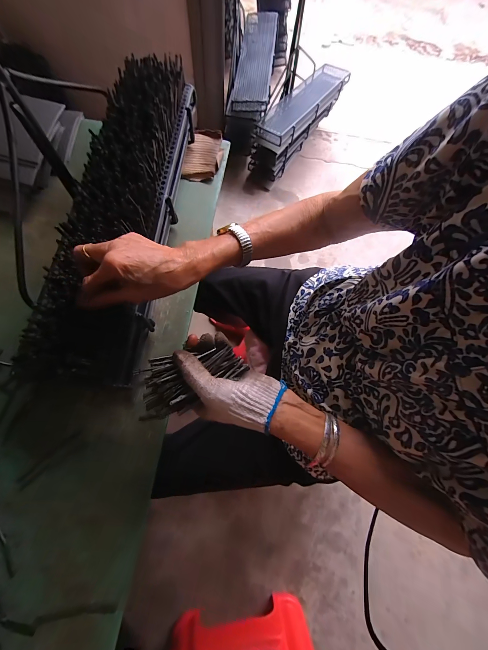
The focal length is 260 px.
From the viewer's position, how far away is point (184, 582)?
2.501 feet

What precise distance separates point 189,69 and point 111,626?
5.688 ft

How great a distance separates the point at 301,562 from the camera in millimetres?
829

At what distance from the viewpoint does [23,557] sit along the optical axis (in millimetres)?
338

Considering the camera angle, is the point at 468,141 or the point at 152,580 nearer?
the point at 468,141

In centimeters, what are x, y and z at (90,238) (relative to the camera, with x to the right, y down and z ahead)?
(-21.1, -12.0, 35.4)

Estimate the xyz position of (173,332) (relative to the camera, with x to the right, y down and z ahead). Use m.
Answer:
(-0.121, 0.012, 0.444)

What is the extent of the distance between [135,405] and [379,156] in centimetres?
174.1

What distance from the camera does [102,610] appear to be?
32.4 centimetres

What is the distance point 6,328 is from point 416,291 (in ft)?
1.929

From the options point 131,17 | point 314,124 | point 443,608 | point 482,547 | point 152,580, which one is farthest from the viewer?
point 314,124

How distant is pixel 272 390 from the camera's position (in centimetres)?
28.5

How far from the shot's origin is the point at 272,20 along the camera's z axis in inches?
49.93

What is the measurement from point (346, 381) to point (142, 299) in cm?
27.5

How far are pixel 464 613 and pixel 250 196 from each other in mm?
1740

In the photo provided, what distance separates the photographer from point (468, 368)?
0.183m

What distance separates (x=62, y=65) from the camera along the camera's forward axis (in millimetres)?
1216

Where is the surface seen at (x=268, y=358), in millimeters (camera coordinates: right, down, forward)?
(52, 70, 555)

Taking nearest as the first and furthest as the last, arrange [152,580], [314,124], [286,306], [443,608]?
[286,306] → [152,580] → [443,608] → [314,124]

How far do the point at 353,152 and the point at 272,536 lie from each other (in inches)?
71.41

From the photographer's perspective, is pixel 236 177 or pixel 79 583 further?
pixel 236 177

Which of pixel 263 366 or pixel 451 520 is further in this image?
pixel 263 366

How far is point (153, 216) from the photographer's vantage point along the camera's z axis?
42.4 cm
